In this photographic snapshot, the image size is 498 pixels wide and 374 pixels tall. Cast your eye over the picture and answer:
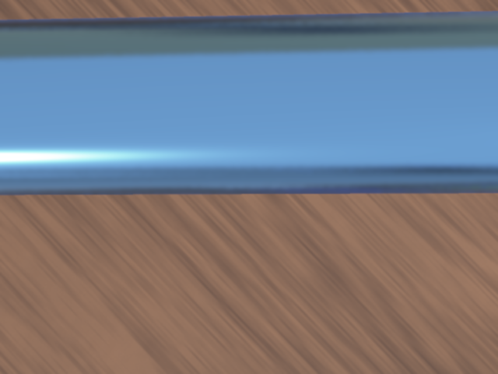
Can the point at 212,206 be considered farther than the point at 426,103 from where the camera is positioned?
Yes

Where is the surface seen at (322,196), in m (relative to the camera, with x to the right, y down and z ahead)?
(0.043, 0.006, 1.171)

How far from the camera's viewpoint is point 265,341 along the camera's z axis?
114.9 centimetres

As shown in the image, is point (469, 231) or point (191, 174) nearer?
point (191, 174)

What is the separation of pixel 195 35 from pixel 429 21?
0.07m

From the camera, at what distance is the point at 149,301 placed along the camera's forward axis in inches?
45.27

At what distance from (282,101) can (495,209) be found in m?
0.57

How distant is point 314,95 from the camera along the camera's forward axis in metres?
0.62

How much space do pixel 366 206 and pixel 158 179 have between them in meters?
0.54

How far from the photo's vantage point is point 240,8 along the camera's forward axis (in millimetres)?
1196

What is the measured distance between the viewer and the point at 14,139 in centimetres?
64.1

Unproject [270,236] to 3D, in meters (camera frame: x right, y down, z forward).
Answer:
(0.013, 0.029, 1.164)

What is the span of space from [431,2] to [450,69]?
1.944 ft

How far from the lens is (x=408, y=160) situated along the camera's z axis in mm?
626

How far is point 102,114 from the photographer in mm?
635

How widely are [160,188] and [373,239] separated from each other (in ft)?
1.73

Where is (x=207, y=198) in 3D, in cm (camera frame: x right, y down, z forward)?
(-2.4, 0.7, 116.7)

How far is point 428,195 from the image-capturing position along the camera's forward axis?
3.857ft

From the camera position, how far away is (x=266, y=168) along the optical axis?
0.64 meters

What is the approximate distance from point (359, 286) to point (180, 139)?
0.54m
